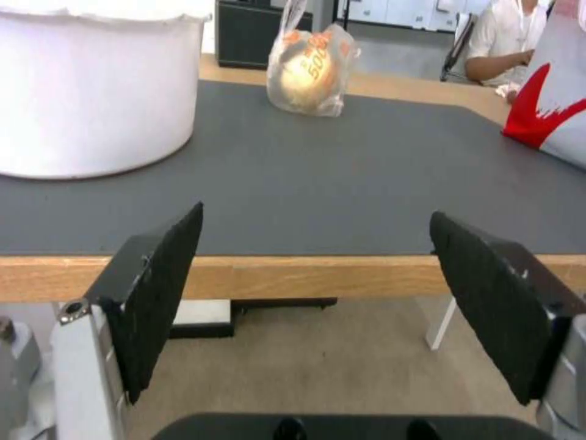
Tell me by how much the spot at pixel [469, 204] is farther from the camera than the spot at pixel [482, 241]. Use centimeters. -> Roughly 20.6 centimetres.
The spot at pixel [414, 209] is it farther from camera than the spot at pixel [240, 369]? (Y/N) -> N
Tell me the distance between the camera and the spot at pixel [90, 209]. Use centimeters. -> I'd say 22.3 centimetres.
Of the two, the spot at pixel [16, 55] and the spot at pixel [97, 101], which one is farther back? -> My answer is the spot at pixel [97, 101].
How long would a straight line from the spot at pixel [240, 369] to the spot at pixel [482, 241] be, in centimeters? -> It comes to 105.8 centimetres.
